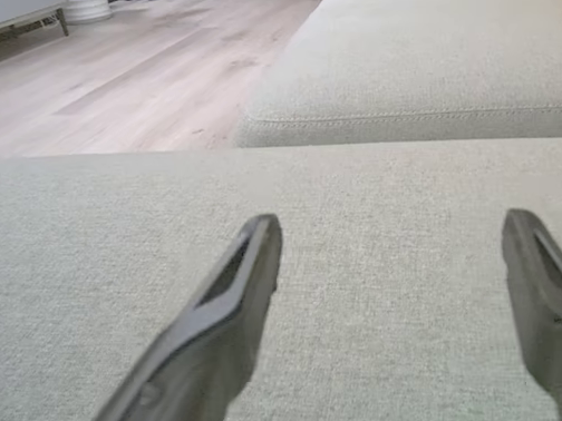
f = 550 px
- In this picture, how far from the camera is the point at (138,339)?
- 27.3 centimetres
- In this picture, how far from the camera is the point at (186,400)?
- 7.4 centimetres
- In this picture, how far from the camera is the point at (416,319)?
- 24.8 centimetres
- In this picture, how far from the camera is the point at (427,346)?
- 23.3 centimetres
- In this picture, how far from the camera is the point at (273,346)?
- 25.1 centimetres
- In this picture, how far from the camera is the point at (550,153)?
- 38.7 centimetres
